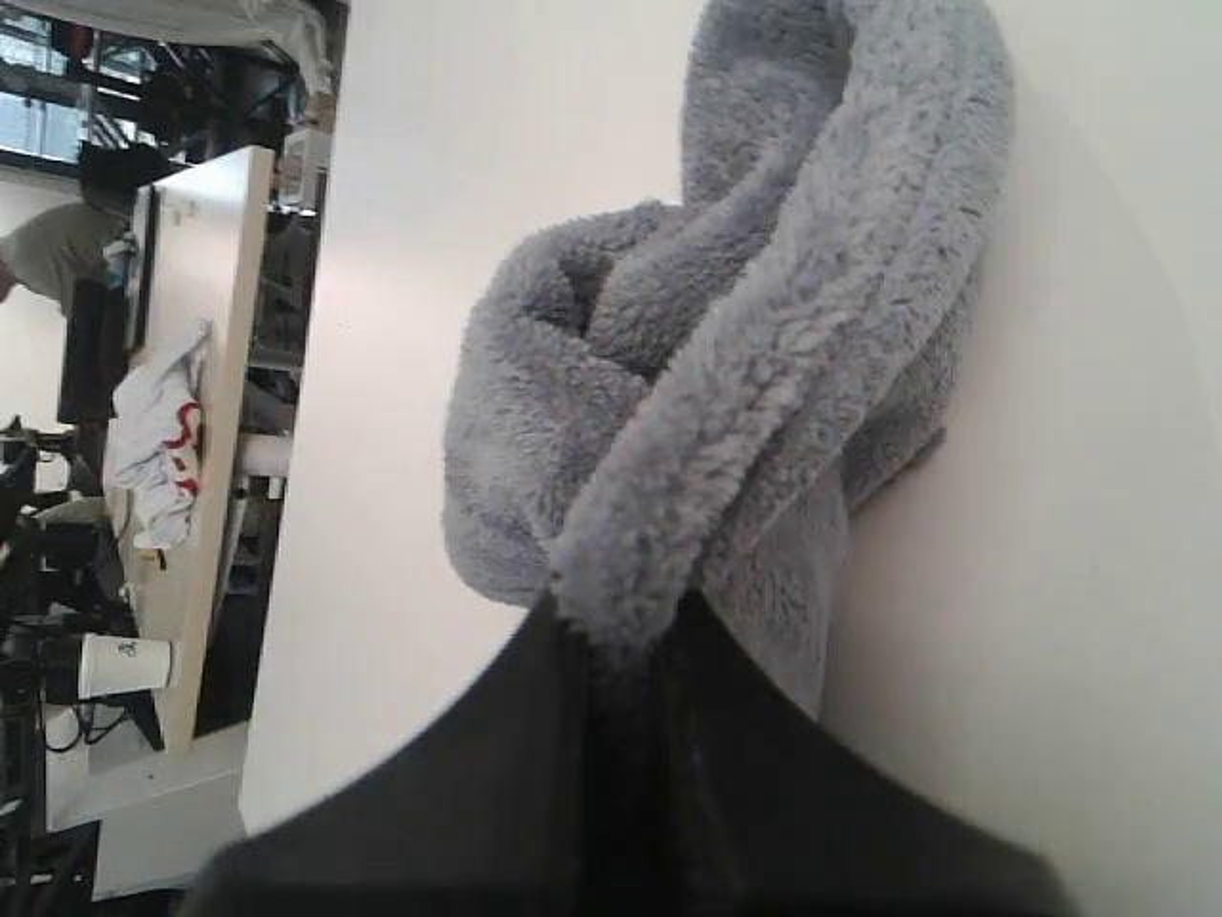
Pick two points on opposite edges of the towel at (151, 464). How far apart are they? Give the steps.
True size ≈ 24.9 cm
Endpoints: (145, 549), (161, 349)
Size in pixels = √((161 − 145)² + (549 − 349)²) = 201 px
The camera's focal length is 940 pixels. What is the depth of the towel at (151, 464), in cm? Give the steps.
Distance from the camera = focal length × true size / size in pixels = 940 × 24.9 / 201 = 116.4 cm
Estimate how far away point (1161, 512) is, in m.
0.17
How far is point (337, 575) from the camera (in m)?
0.59
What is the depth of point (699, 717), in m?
0.08
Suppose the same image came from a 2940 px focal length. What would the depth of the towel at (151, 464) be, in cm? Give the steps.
Distance from the camera = focal length × true size / size in pixels = 2940 × 24.9 / 201 = 364.2 cm
